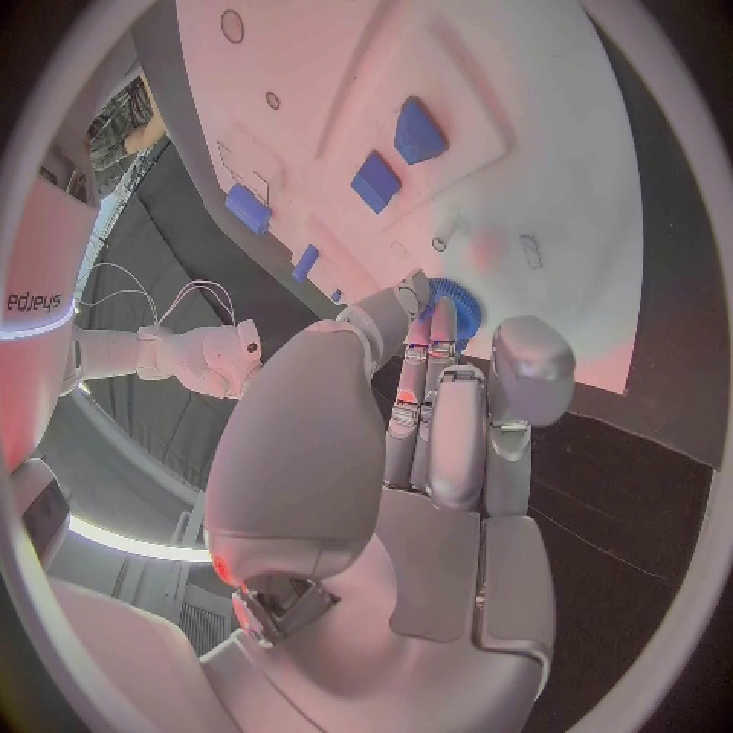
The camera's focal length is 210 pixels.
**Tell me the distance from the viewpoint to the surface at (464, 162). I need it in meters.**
It's roughly 0.072 m from the lens.

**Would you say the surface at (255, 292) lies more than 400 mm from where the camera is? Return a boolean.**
true

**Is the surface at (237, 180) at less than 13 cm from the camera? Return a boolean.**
false

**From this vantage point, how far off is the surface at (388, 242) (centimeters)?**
Roughly 15.6 cm from the viewpoint.

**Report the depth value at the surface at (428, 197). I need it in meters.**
It's 0.100 m away.

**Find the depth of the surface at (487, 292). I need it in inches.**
Around 5.1 in.

